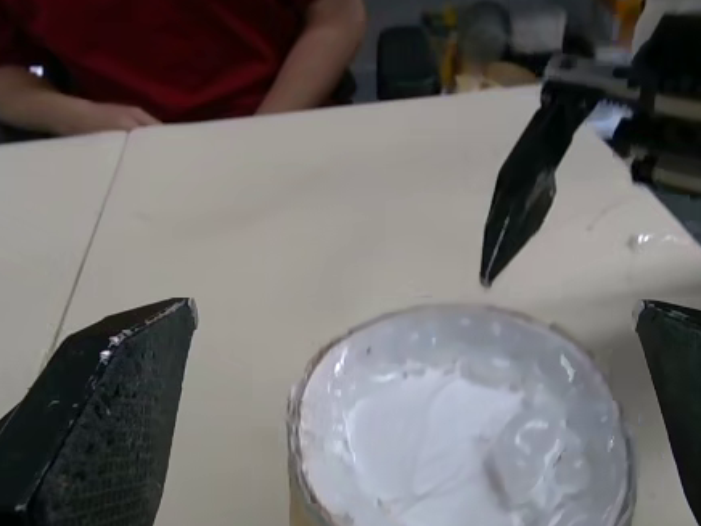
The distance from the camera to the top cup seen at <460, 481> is 11.9 centimetres.
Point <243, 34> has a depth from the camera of 84.4 centimetres.
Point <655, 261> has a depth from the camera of 38.3 centimetres.
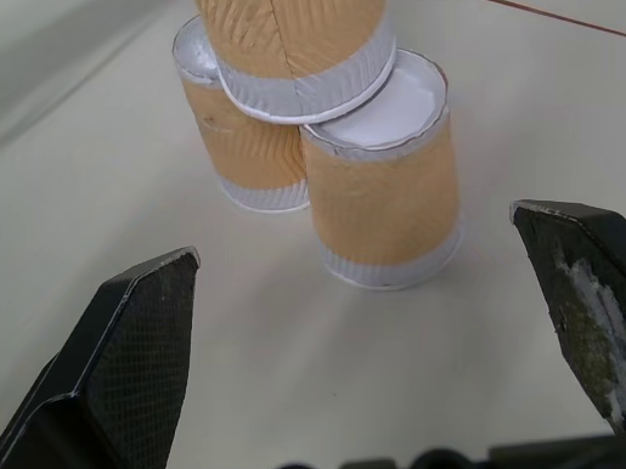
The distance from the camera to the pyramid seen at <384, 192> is 17.0 centimetres.
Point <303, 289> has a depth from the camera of 22.3 centimetres.
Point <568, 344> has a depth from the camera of 8.4 centimetres.
